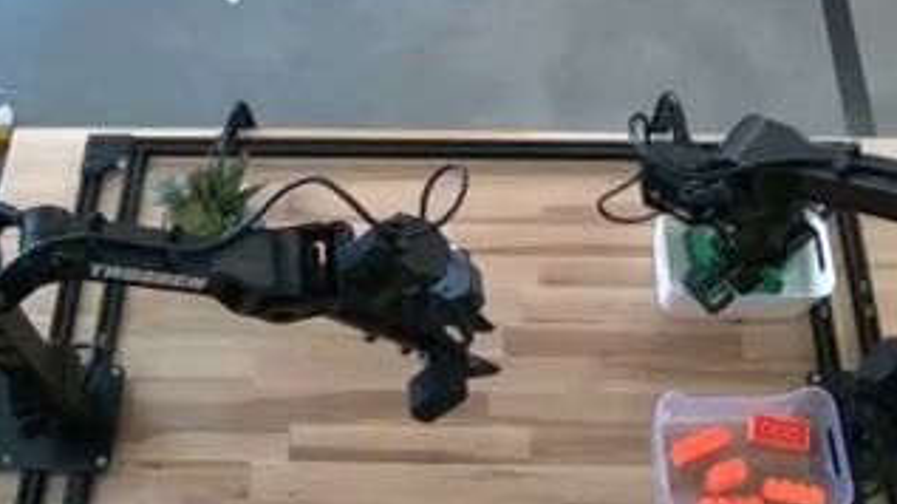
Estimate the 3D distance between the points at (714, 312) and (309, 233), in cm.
44.2
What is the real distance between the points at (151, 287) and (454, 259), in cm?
26.7
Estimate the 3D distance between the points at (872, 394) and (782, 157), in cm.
29.8
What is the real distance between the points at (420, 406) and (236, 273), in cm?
20.9
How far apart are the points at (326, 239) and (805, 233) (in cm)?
51.6
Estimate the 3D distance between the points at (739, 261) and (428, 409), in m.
0.381
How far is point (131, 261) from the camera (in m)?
0.695
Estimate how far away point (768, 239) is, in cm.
89.2
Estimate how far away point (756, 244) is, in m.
0.896
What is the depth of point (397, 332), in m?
0.831
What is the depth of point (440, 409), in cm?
82.1
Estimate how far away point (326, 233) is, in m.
0.787
